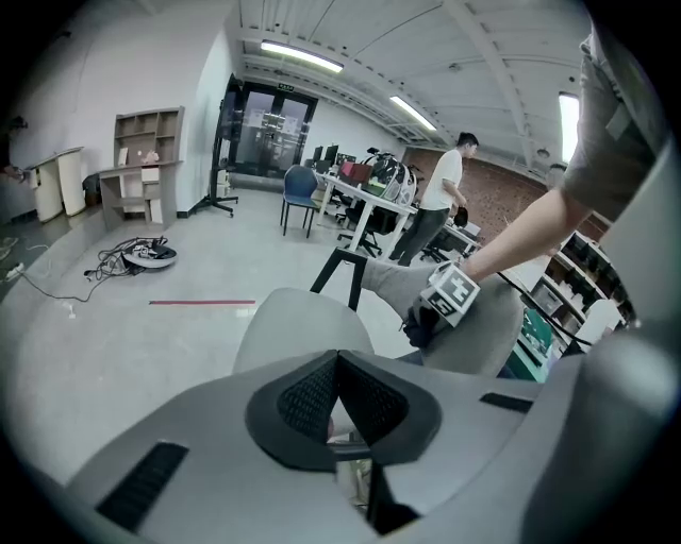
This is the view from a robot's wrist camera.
In camera coordinates, pixel [217, 210] has a depth of 1.94 metres.
For pixel [287, 130] versus pixel [383, 188], closer to the camera is pixel [383, 188].
The distance between the lens and pixel [450, 180] is 1.38 metres.
Looking through the camera, pixel [424, 278] is about 0.43 metres away.
The range from the camera to pixel [369, 202] is 1.39 metres.
The z-distance from the camera to pixel [450, 328] is 0.33 metres.
